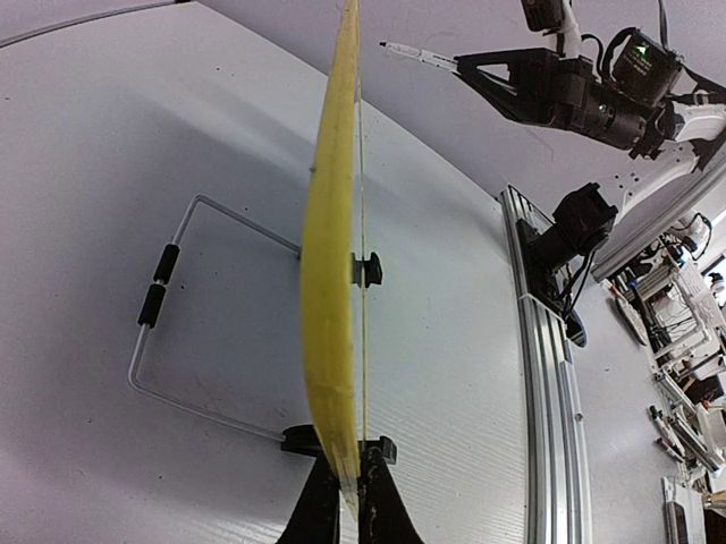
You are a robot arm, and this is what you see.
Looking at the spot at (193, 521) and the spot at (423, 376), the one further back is the spot at (423, 376).
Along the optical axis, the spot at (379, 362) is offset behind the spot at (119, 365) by eleven centimetres.
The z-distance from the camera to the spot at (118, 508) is fourteen centimetres.
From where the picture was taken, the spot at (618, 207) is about forty-seven centimetres away.
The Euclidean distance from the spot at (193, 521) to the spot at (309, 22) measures seventy-one centimetres.
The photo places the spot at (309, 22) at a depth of fifty-nine centimetres.
